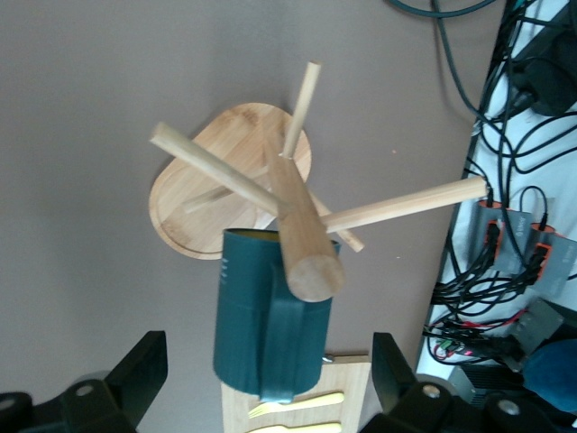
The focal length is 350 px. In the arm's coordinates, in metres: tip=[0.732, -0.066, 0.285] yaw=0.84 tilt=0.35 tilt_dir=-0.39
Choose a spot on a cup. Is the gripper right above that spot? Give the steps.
Cup: at (271, 333)
Where the gripper would land: (267, 327)
Gap right in the image: about 0.003 m
Gap up in the image: about -0.003 m
Image right, in the arm's axes = (cos(yaw), sin(yaw)) = (cos(0.84), sin(0.84)) = (0.667, 0.745)
Image up, in the arm's axes = (-sin(yaw), cos(yaw)) = (-0.745, 0.667)
Move = gap right * image right + gap up * image up = 0.003 * (0.667, 0.745) + (-0.003) * (-0.745, 0.667) = (0.004, 0.000) m
Target = tip + move = (0.732, -0.066) + (0.004, 0.000) = (0.736, -0.066) m
Length of the move = sqrt(0.004^2 + 0.000^2) = 0.004 m
Lined up (within 0.02 m)? 0.004 < 0.02, so yes
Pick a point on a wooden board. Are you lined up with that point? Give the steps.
Wooden board: at (233, 135)
Where the gripper would land: (267, 327)
Gap right in the image: about -0.018 m
Gap up in the image: about 0.052 m
Image right, in the arm's axes = (cos(yaw), sin(yaw)) = (cos(0.84), sin(0.84)) = (0.667, 0.745)
Image up, in the arm's axes = (-sin(yaw), cos(yaw)) = (-0.745, 0.667)
Move = gap right * image right + gap up * image up = -0.018 * (0.667, 0.745) + 0.052 * (-0.745, 0.667) = (-0.051, 0.021) m
Target = tip + move = (0.732, -0.066) + (-0.051, 0.021) = (0.681, -0.045) m
Length of the move = sqrt((-0.051)^2 + 0.021^2) = 0.055 m
Lined up (within 0.02 m)? 0.055 >= 0.02, so no
